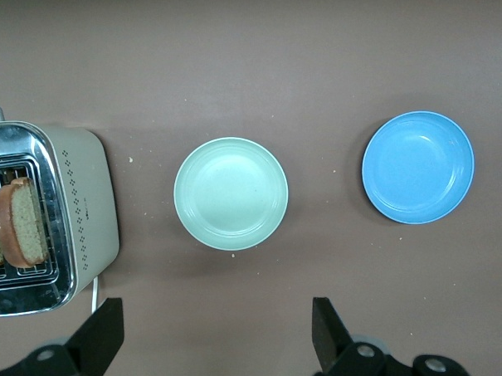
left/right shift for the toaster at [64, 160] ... 22.2 cm to the left
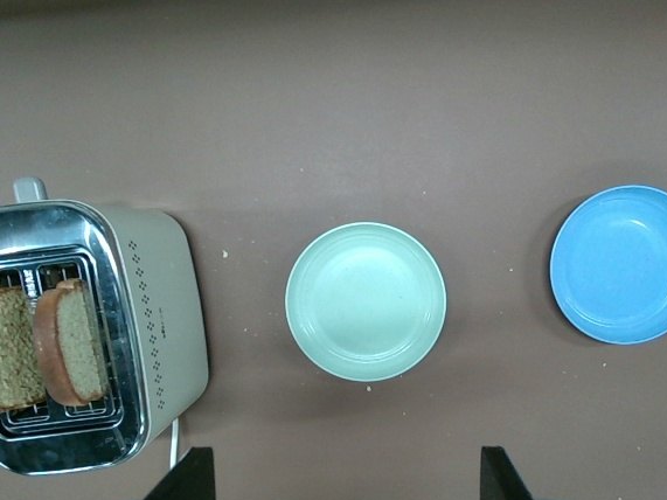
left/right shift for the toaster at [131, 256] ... 22.2 cm to the left
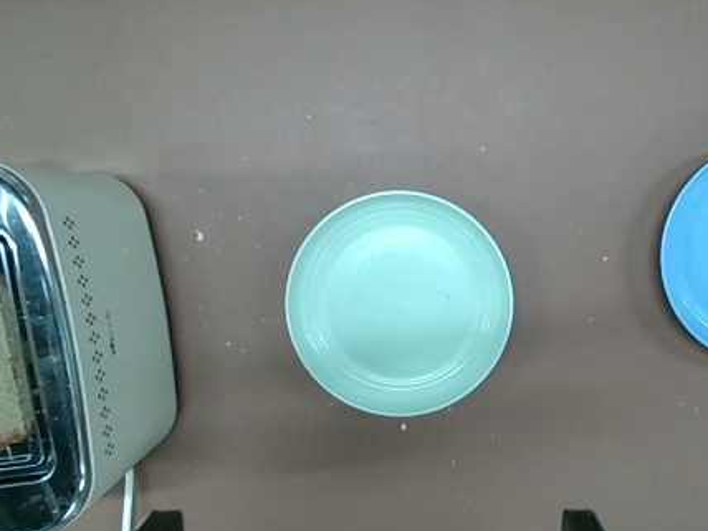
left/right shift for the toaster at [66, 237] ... 22.2 cm to the left
